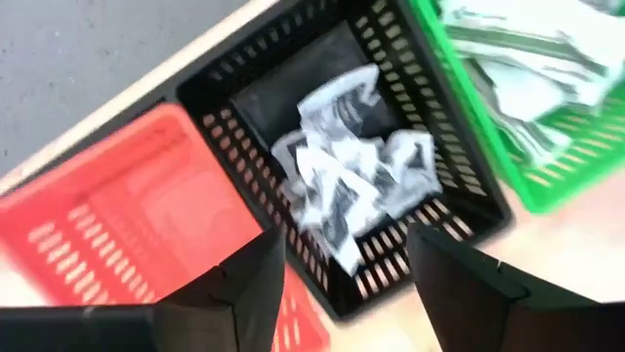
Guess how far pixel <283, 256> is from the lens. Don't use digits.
ten centimetres

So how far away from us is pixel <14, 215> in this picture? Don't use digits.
fifteen centimetres

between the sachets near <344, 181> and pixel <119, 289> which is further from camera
pixel <119, 289>

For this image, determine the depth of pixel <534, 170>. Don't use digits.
eighteen centimetres

